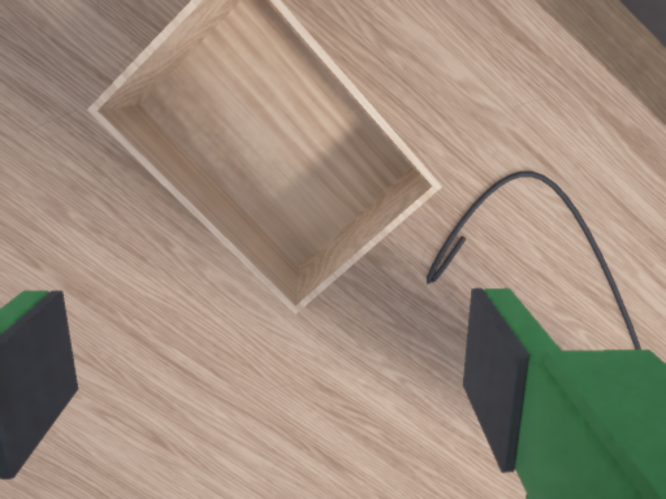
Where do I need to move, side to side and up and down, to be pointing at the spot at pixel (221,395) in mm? 74 to the left, 218 down
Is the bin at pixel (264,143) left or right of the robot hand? left
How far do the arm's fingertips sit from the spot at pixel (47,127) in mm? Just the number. 374
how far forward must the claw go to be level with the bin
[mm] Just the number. 319
